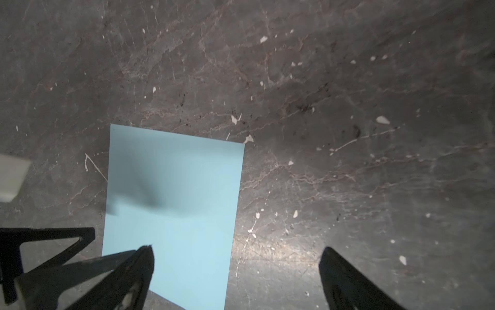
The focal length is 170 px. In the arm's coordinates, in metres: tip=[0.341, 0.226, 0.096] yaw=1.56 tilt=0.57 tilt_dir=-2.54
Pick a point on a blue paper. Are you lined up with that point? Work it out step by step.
Blue paper: at (174, 176)
Spot straight below the gripper: (264, 208)
Error right in the image ≈ -0.107 m
Error up in the image ≈ 0.026 m
Image right, in the arm's axes = (cos(yaw), sin(yaw)) = (cos(1.56), sin(1.56)) = (0.011, 1.000)
Image up, in the arm's axes = (-sin(yaw), cos(yaw)) = (-1.000, 0.011)
Move = error right × image right + error up × image up = -0.107 × (0.011, 1.000) + 0.026 × (-1.000, 0.011) = (-0.027, -0.107) m
Goal = tip + move = (0.341, 0.226) + (-0.027, -0.107) = (0.314, 0.119) m
Distance to move = √((-0.027)² + (-0.107)²) = 0.110 m
Lined up (within 0.02 m)? 0.110 ≥ 0.02, so no
